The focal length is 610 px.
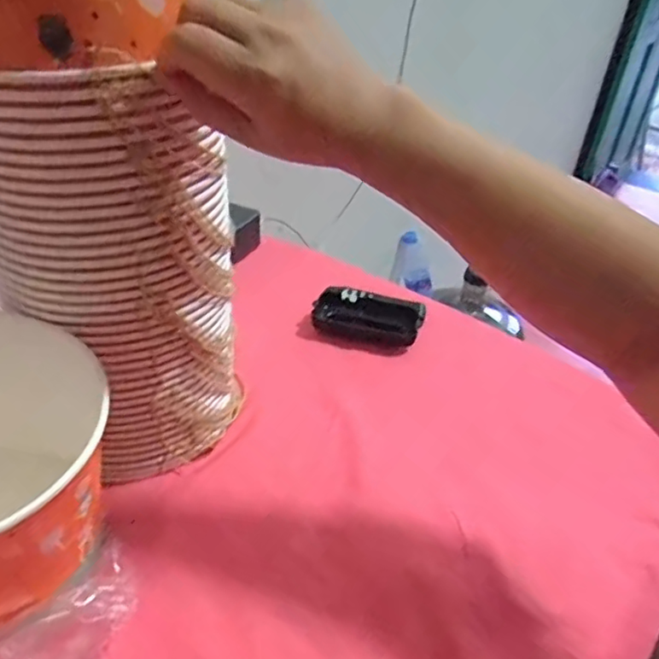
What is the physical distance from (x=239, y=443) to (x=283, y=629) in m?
0.16

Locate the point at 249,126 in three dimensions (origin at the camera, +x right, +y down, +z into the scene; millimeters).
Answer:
(-40, -101, 298)

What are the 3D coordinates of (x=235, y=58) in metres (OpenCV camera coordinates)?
(-0.043, -0.122, 0.269)

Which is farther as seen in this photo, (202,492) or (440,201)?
(202,492)

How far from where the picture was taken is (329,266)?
770 millimetres

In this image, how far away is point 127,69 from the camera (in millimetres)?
296

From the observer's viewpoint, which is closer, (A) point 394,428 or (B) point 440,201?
(B) point 440,201

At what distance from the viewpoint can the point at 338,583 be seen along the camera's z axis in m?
0.41

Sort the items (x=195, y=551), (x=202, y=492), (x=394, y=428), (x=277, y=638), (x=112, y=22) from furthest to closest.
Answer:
(x=394, y=428), (x=202, y=492), (x=195, y=551), (x=277, y=638), (x=112, y=22)

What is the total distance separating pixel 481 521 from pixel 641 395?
17.3cm

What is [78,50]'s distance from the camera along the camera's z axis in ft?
0.95

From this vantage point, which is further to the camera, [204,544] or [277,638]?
[204,544]

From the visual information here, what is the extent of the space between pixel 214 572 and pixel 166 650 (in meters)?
0.06

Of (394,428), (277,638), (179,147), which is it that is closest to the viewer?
(179,147)

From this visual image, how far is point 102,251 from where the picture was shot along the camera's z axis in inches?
13.87

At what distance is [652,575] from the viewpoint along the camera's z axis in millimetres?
439

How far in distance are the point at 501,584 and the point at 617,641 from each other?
75mm

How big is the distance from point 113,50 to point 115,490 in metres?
0.30

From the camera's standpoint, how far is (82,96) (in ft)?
0.98

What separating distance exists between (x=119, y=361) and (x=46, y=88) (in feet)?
0.57

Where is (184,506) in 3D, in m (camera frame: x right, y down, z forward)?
(-0.108, 0.132, 0.452)

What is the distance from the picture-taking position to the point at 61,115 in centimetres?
30.6

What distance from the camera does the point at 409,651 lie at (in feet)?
1.23
